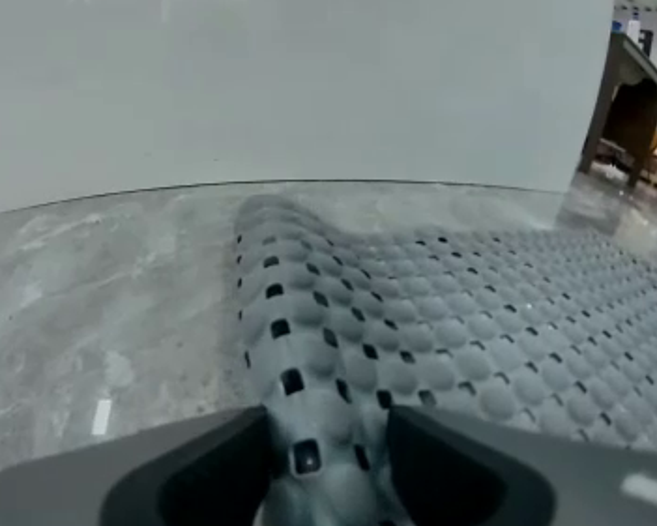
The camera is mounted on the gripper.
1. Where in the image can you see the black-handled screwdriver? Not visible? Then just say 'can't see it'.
can't see it
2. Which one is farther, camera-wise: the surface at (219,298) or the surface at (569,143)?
Comparing how far the surface at (219,298) and the surface at (569,143) are from the camera, the farther is the surface at (569,143).
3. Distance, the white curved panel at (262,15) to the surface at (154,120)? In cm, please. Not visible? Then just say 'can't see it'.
The actual distance between the white curved panel at (262,15) and the surface at (154,120) is close to 20.1 centimetres.
